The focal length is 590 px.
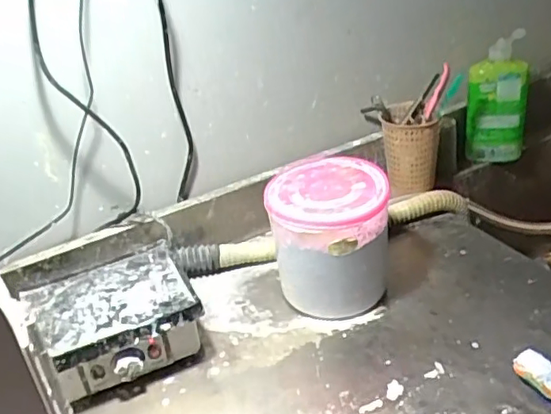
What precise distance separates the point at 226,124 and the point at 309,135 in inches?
7.37

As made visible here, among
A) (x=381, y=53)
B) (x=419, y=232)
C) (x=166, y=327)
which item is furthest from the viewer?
(x=381, y=53)

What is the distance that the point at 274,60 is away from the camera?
895mm

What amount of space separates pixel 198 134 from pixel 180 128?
0.038m

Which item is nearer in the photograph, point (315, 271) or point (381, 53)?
point (315, 271)

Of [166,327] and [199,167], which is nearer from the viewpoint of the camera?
[166,327]

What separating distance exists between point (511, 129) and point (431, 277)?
35.2 cm

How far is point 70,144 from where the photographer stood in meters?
0.772

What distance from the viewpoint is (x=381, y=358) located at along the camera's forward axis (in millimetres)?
715

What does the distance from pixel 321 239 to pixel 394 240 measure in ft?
0.690

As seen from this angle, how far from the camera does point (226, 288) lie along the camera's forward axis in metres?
0.862

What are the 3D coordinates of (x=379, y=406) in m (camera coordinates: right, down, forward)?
(0.115, 0.220, 0.655)

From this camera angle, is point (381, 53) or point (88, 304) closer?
point (88, 304)

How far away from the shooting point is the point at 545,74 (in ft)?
3.524

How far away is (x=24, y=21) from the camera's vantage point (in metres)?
0.675

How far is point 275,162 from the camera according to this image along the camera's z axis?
102.7cm

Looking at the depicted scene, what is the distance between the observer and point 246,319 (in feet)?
2.622

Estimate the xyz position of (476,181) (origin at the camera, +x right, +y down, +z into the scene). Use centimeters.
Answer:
(35.4, -4.5, 105.2)

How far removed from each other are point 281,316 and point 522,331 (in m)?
0.299

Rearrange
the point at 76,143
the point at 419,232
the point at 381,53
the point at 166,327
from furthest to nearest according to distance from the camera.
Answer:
1. the point at 381,53
2. the point at 419,232
3. the point at 76,143
4. the point at 166,327

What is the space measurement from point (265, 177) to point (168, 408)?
1.279 feet

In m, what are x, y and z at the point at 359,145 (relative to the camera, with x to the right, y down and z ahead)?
(0.137, -0.100, 0.972)

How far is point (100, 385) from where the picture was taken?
691mm
